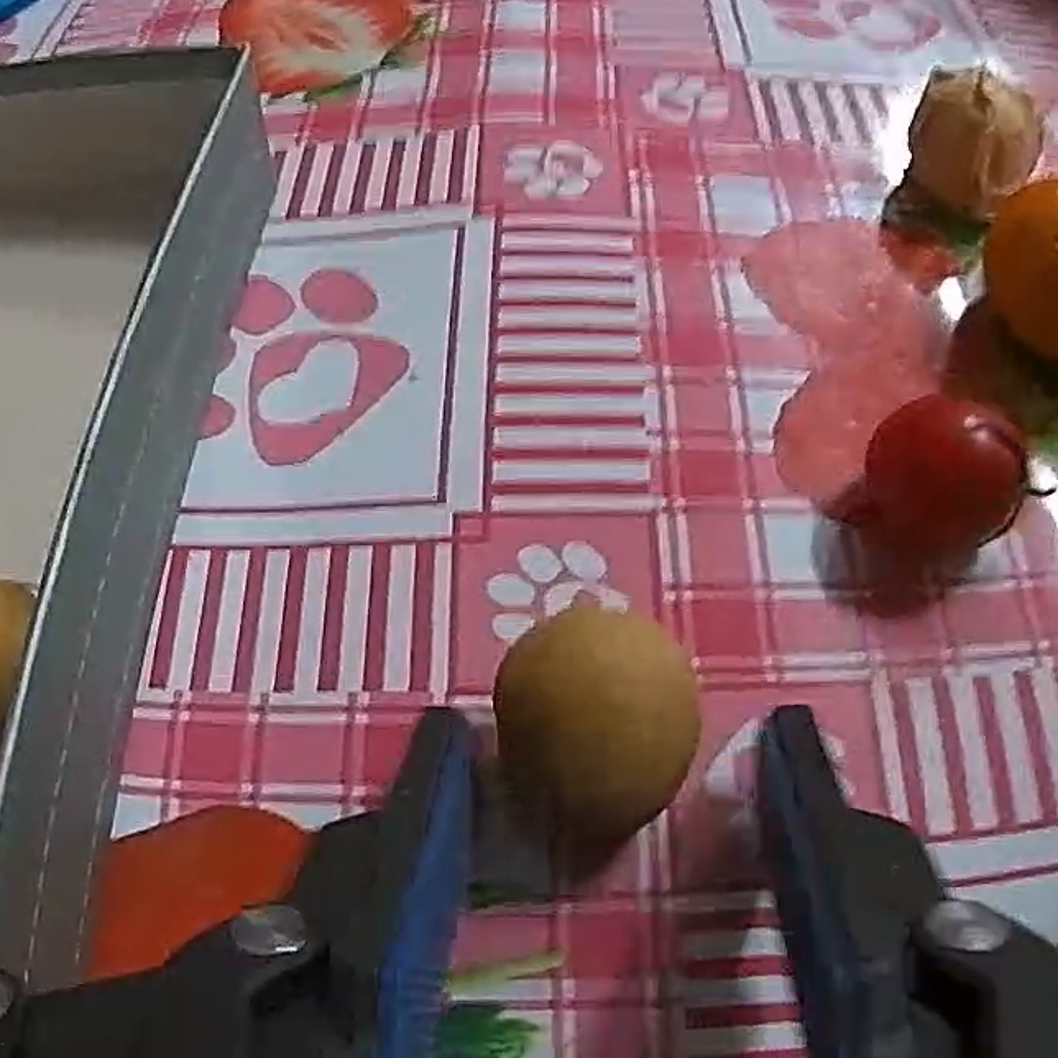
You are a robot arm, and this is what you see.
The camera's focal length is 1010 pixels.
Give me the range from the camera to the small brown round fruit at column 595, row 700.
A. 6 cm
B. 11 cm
B
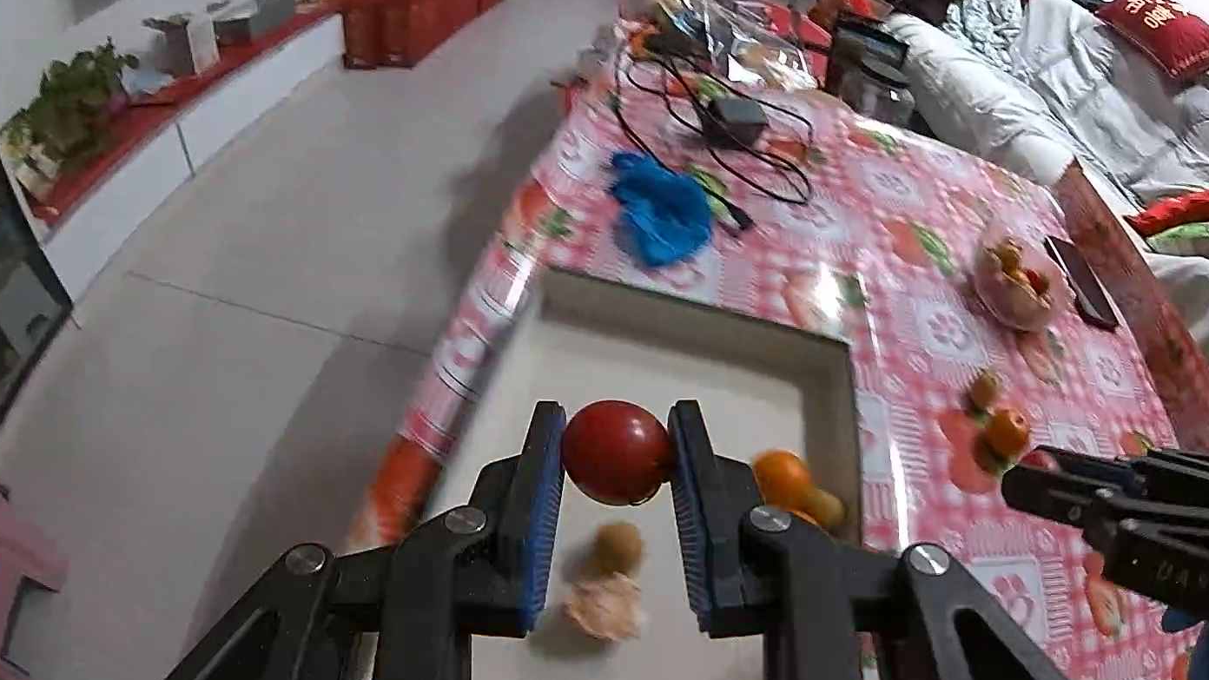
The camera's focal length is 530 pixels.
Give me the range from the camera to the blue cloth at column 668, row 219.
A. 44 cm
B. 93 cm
A
